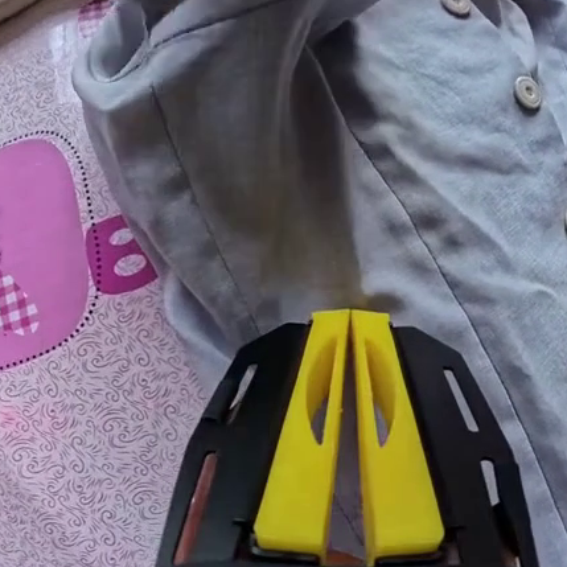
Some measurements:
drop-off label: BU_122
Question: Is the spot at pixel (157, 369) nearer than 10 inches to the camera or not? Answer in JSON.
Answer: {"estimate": true}

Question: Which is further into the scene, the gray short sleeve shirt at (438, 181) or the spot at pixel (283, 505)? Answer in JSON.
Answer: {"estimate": "gray short sleeve shirt at (438, 181)"}

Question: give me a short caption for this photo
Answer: gripper reaching for a buttoned garment

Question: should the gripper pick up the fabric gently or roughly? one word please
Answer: gently

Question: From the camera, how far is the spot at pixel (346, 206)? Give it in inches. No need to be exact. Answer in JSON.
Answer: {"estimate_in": 7}

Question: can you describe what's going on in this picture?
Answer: a black and yellow gripper is reaching toward a grayish-blue garment with light buttons. the garment is lying on a pink and white patterned cloth with swirls and some bright pink shapes.

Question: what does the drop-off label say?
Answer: the drop-off label says BU_122.

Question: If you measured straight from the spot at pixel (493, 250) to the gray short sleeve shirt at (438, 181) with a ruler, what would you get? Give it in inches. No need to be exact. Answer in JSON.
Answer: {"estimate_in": 2}

